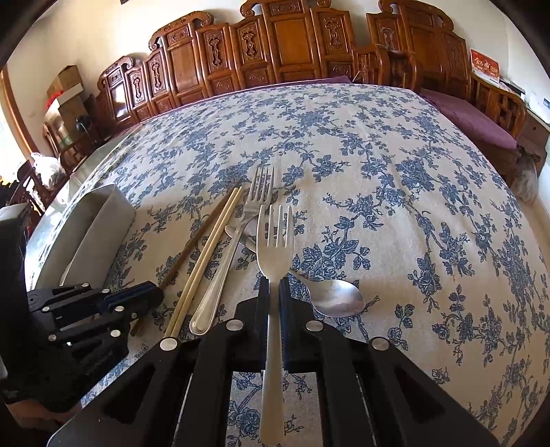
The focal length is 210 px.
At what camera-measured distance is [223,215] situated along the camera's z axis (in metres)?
0.21

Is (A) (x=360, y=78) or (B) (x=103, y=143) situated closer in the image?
(A) (x=360, y=78)

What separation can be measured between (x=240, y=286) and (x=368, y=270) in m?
0.10

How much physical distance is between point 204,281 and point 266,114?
352 millimetres

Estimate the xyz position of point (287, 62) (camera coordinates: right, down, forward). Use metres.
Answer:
(0.079, -0.948, 0.906)

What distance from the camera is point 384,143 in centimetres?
25.4

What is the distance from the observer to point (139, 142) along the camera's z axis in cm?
48.4

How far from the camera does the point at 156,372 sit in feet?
0.16

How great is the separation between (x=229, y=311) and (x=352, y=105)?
42.7 centimetres

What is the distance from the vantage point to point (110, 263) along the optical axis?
0.669 ft

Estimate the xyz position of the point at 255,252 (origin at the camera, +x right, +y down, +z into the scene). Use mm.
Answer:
(-16, 17, 180)

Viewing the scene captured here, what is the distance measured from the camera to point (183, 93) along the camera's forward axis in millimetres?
1098

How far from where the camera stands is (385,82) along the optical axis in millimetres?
498

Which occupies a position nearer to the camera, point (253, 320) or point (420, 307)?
point (253, 320)

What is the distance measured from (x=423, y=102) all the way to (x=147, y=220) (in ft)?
2.10

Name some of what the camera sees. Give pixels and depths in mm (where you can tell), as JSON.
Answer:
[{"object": "purple bench", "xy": [474, 120]}, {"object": "steel spoon", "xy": [329, 292], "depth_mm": 144}]

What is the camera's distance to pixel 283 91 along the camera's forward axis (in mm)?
486
